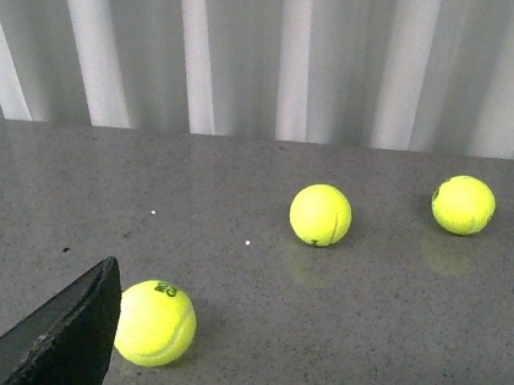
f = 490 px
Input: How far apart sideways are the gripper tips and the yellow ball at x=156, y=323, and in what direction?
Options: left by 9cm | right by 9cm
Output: left by 9cm
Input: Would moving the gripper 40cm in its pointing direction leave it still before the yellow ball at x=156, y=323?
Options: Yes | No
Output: No
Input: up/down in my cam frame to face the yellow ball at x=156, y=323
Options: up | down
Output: down
